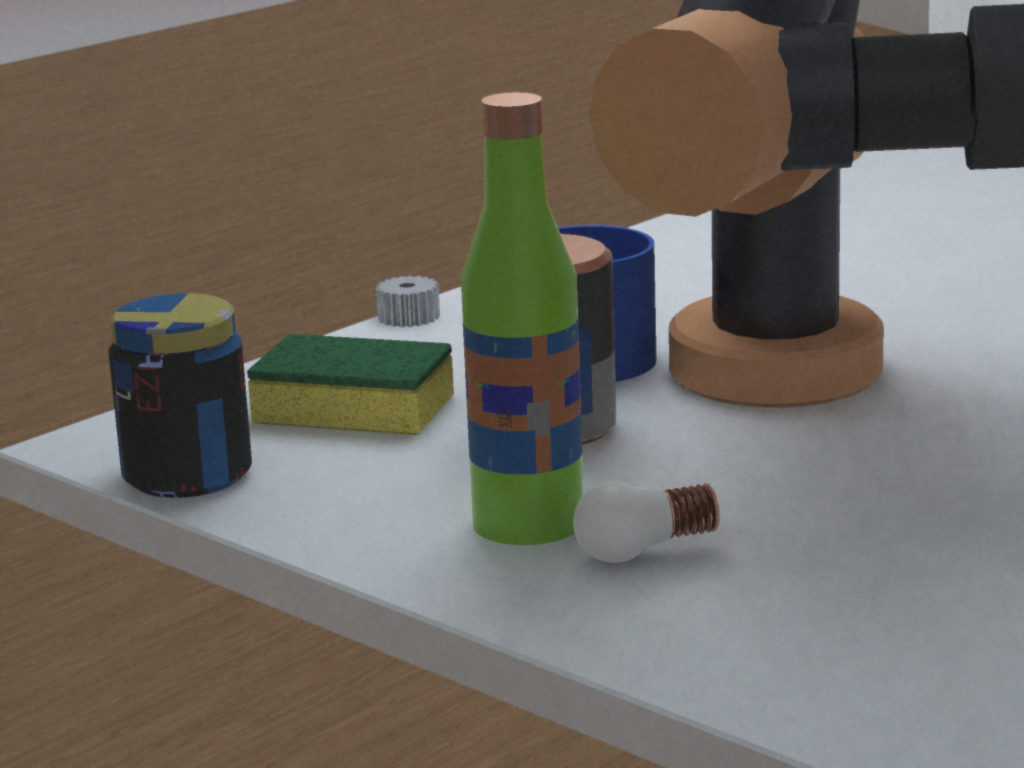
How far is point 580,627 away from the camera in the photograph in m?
1.102

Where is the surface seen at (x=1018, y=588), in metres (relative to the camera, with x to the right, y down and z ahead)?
(0.249, 0.101, 1.124)

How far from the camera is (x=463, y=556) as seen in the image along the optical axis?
118.5 centimetres

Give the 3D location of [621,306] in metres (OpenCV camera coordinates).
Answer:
(0.068, -0.048, 1.410)

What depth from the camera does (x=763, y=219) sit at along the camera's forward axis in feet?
4.451

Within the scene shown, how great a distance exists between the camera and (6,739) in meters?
2.693

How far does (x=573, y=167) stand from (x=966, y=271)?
137.82 inches

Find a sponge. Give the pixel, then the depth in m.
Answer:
[351, 383], 1.350 m

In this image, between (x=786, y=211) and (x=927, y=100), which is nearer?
(x=927, y=100)

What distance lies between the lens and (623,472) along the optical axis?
1.284m

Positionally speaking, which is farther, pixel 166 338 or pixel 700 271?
pixel 700 271

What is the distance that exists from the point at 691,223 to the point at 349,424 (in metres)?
0.478

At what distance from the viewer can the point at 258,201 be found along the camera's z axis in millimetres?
4916

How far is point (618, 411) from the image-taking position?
137.5 cm

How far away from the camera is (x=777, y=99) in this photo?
1188mm

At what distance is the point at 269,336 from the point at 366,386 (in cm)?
273.1

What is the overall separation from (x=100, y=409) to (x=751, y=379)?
2510mm

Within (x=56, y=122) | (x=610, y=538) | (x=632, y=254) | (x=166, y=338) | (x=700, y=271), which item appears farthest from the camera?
(x=56, y=122)

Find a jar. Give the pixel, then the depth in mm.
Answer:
[179,395], 1248 mm
